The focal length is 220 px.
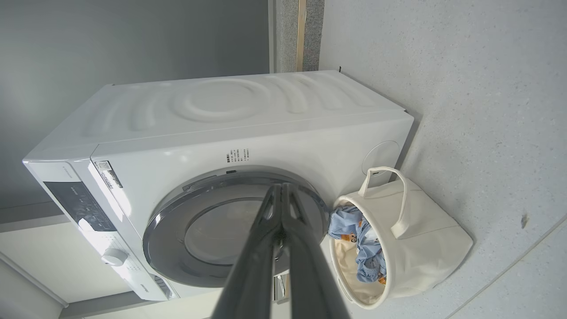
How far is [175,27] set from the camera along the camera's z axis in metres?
0.70

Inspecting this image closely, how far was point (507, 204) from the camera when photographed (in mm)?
280

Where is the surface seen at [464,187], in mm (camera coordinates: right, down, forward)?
(289, 46, 335)

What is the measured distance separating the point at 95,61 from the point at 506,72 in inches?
39.01

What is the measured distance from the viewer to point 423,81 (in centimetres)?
37.8

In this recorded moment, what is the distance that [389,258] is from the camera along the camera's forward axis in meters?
0.32

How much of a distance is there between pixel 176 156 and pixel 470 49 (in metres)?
0.47

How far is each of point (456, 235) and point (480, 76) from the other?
238mm

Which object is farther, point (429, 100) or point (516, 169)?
point (429, 100)

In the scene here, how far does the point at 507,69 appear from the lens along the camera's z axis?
25.9 cm

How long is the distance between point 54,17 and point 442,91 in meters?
1.01

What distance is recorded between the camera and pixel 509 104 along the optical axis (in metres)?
0.26

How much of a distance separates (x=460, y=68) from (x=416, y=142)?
0.14 metres

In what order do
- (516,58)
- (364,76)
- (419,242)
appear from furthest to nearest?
1. (364,76)
2. (419,242)
3. (516,58)

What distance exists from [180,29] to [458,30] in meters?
0.75

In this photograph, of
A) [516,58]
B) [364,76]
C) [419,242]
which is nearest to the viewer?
[516,58]

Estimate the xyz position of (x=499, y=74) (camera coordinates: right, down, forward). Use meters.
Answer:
(0.283, -0.109, 0.268)

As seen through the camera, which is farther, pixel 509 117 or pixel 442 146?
pixel 442 146

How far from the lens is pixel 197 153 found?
34.9cm

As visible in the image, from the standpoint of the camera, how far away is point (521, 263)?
277 mm

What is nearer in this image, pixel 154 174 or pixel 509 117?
pixel 509 117

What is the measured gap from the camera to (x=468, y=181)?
0.33 meters

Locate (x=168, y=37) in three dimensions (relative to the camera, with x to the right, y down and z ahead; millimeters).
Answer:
(-370, -400, 710)
